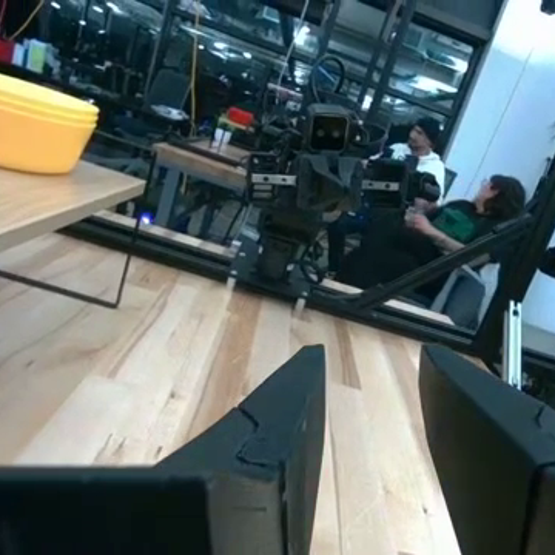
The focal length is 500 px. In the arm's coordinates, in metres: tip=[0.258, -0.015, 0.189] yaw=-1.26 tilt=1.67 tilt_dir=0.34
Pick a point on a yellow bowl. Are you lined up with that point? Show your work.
Yellow bowl: pixel (22, 141)
Going straight down, the gripper lands: below the picture
Gap right in the picture ≈ -0.251 m
Gap up in the picture ≈ 0.284 m
Picture right, in the arm's axes = (cos(yaw), sin(yaw)) = (cos(-1.26), sin(-1.26)) = (0.306, -0.952)
Picture up, in the arm's axes = (-sin(yaw), cos(yaw)) = (0.952, 0.306)
Move = gap right × picture right + gap up × picture up = -0.251 × (0.306, -0.952) + 0.284 × (0.952, 0.306) = (0.194, 0.326) m
New position = tip + move = (0.258, -0.015) + (0.194, 0.326) = (0.452, 0.311) m
Length of the move = √(0.194² + 0.326²) = 0.379 m
Lined up (within 0.02 m)? 0.379 ≥ 0.02, so no
